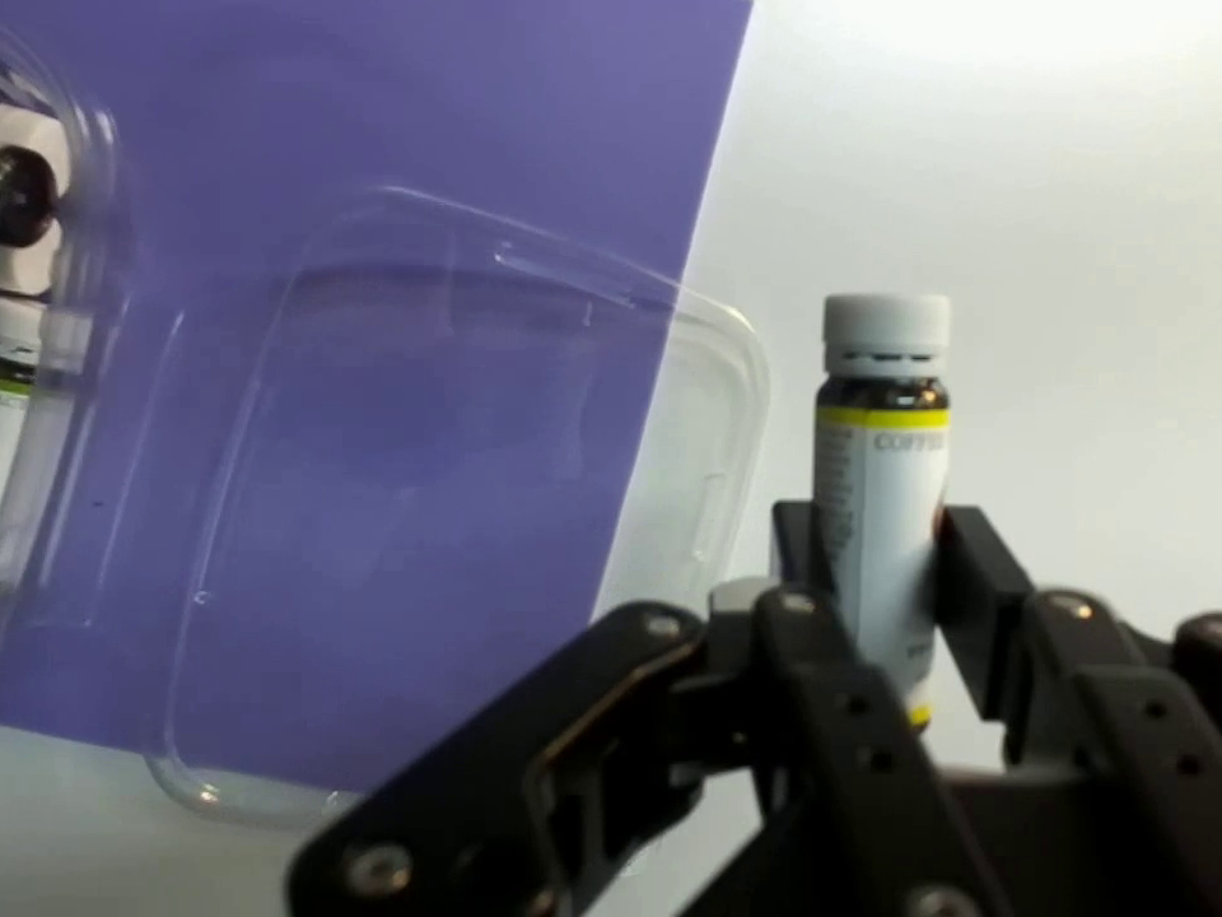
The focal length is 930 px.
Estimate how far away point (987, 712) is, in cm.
14.3
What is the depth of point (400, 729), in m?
0.285
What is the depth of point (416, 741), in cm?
28.6
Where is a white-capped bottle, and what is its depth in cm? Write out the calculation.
Position in the image: (881, 399)
Opposite edges: (813, 506), (943, 511)
Size in the image = √((943 - 813)² + (511 - 506)²) = 130 px
Actual size ≈ 2.2 cm
Depth = focal length × actual size / size in the image = 930 × 2.2 / 130 = 15.7 cm
